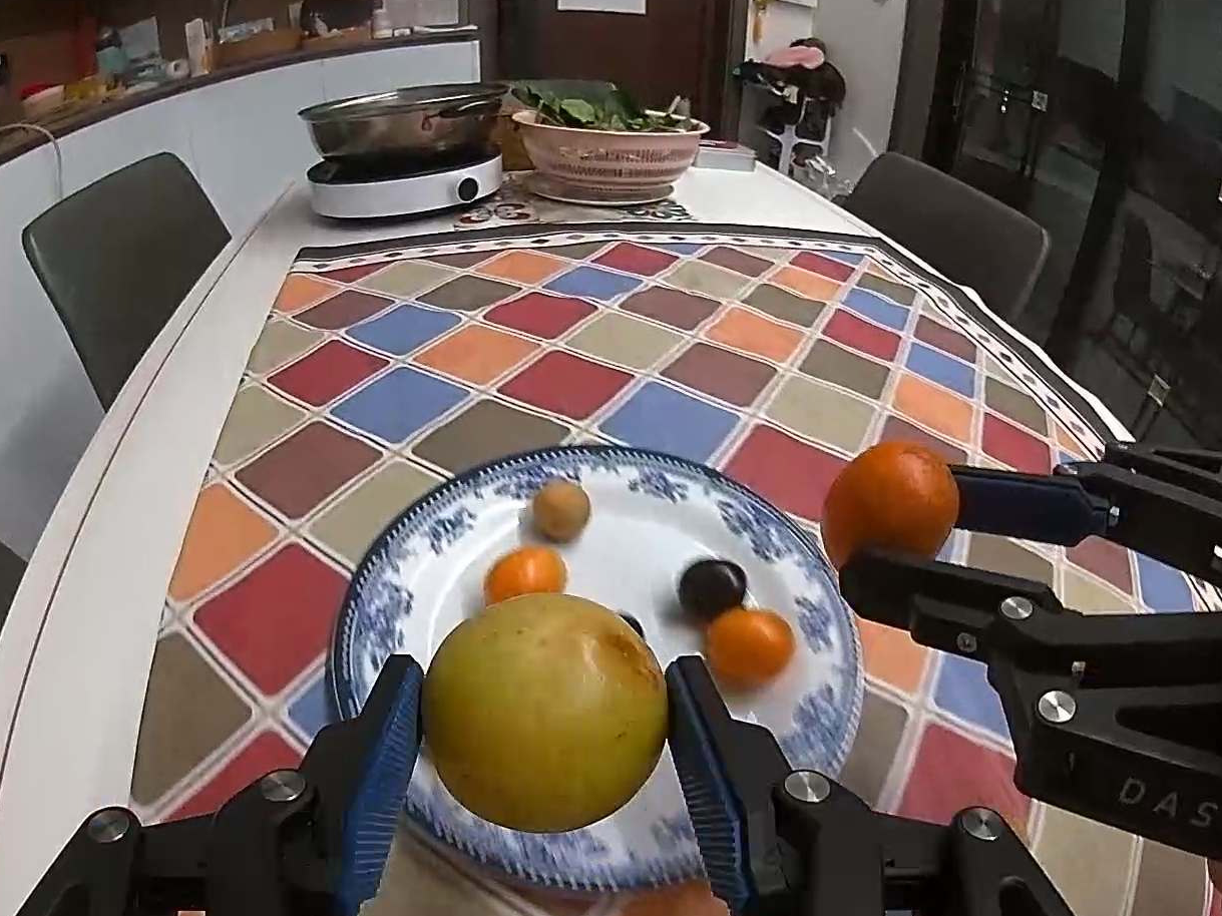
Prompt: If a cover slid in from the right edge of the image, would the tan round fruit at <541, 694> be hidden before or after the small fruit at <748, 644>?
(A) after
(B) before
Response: A

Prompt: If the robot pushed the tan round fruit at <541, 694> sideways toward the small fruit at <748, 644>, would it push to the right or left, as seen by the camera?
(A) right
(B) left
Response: A

